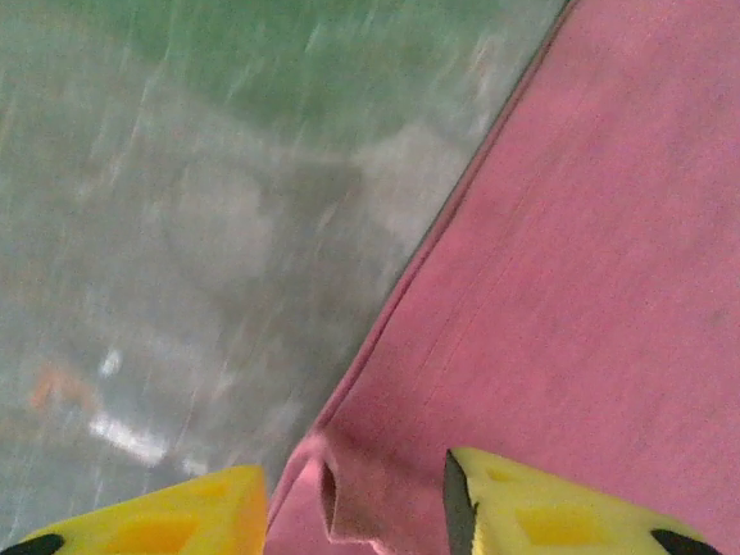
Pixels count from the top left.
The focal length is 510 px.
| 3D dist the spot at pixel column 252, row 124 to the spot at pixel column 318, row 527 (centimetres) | 11.6 |
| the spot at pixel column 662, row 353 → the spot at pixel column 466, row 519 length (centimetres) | 10.5 |
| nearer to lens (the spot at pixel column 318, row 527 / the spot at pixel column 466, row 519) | spot at pixel column 466, row 519 |
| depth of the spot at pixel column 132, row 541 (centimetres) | 6.9 |
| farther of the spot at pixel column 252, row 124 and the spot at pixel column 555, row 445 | spot at pixel column 555, row 445 |
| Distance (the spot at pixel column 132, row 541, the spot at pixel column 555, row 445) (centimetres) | 12.3 |
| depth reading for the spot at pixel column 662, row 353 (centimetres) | 15.2 |
